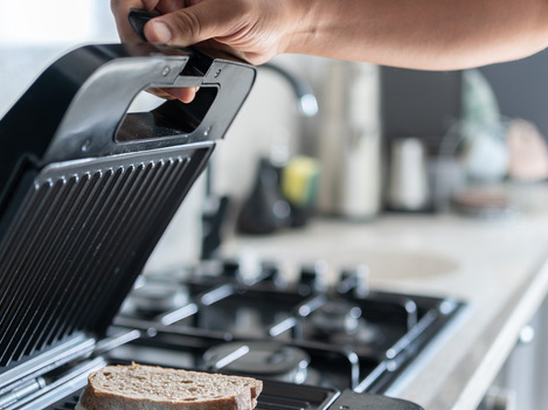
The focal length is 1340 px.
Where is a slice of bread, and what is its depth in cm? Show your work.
Pixel: (167, 395)
Endpoints: (83, 393), (254, 397)
Size in the image = √((254 − 83)² + (397 − 393)²) = 171 px
Real size ≈ 12.2 cm
Depth = focal length × real size / size in the image = 1340 × 12.2 / 171 = 95.6 cm
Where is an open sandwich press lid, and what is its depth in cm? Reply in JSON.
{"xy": [44, 234], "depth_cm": 93.5}
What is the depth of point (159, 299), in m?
1.432
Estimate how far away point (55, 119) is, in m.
0.833
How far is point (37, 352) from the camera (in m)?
1.060
